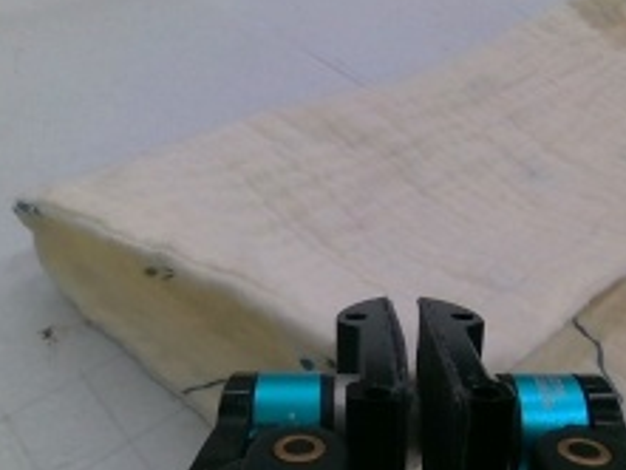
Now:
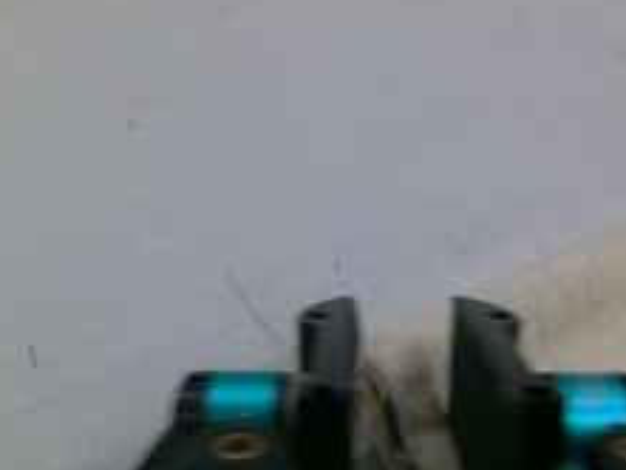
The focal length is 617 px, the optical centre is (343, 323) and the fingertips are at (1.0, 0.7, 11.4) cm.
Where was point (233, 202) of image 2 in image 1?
[29, 167]
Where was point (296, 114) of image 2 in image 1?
[77, 112]
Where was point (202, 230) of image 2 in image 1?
[6, 185]
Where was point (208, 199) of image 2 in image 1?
[10, 167]
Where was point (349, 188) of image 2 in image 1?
[117, 152]
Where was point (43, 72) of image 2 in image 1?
out of view
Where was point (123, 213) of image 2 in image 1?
out of view
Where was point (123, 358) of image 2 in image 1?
out of view
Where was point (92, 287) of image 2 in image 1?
out of view
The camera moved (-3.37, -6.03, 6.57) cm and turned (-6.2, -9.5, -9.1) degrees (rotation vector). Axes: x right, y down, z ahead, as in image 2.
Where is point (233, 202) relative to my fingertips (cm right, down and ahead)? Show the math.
In image 1: (29, 167)
Lens distortion: small
Without the rotation = (29, 167) rotated by (6.2, 9.5, 9.1) degrees = (172, 67)
Shift in y = 67 - 202 = -135 px
Pixels from centre = 67 - 323 = -256 px
Depth = (focal length × move down - pixels from centre × move ahead) / shift = (617 × (-6.03) - (-256) × 6.57) / (-135) = (-3720.51 - (-1681.92)) / (-135) = -2038.59 / (-135) = 15.1 cm
Right of the camera = (x - centre x) × depth / focal length = (233 - 343) × 15.1 / 617 = -2.7 cm
Down from the camera = (y - centre y) × depth / focal length = (202 - 323) × 15.1 / 617 = -3.0 cm
From the fingertips = (right, down, depth) - fingertips = (-2.7, -3.0, 15.1) - (1.0, 0.7, 11.4) = (-3.7, -3.7, 3.7) cm
Would closing now pinch that exact spot? no
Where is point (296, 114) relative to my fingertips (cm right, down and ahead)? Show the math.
In image 1: (77, 112)
Lens distortion: small
Without the rotation = (77, 112) rotated by (6.2, 9.5, 9.1) degrees = (223, 16)
Shift in y = 16 - 114 = -98 px
Pixels from centre = 16 - 323 = -307 px
Depth = (focal length × move down - pixels from centre × move ahead) / shift = (617 × (-6.03) - (-307) × 6.57) / (-98) = (-3720.51 - (-2016.99)) / (-98) = -1703.52 / (-98) = 17.4 cm
Right of the camera = (x - centre x) × depth / focal length = (296 - 343) × 17.4 / 617 = -1.3 cm
Down from the camera = (y - centre y) × depth / focal length = (114 - 323) × 17.4 / 617 = -5.9 cm
From the fingertips = (right, down, depth) - fingertips = (-1.3, -5.9, 17.4) - (1.0, 0.7, 11.4) = (-2.3, -6.6, 6.0) cm
Would closing now pinch that exact spot? no
